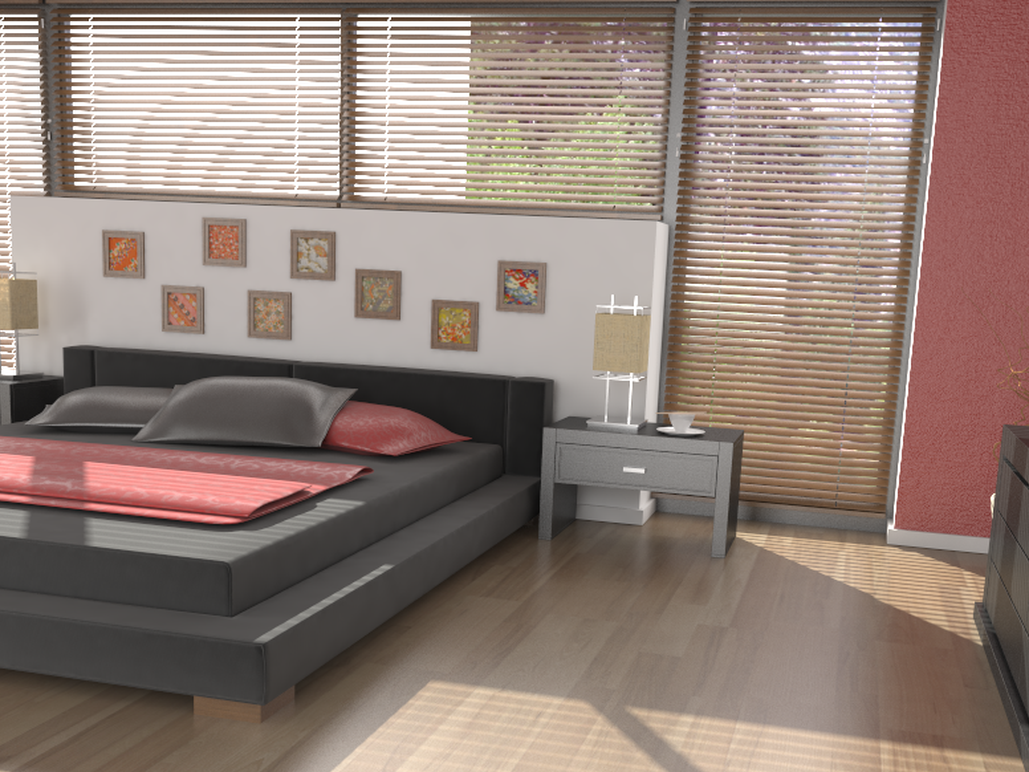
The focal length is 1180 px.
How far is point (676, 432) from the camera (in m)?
4.35
